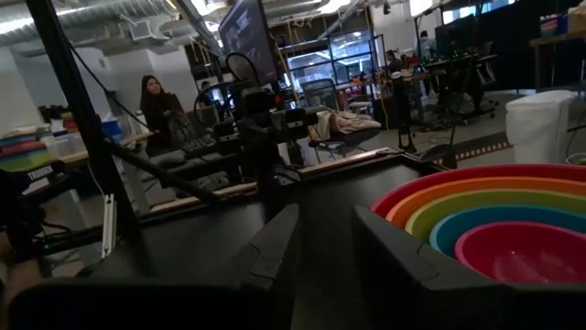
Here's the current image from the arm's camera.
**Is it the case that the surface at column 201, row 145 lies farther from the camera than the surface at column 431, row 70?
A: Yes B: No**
B

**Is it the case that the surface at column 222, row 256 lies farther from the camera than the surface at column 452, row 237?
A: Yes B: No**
A

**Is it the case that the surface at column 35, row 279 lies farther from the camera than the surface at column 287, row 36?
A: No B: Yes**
A

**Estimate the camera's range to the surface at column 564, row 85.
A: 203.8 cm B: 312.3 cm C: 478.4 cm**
B

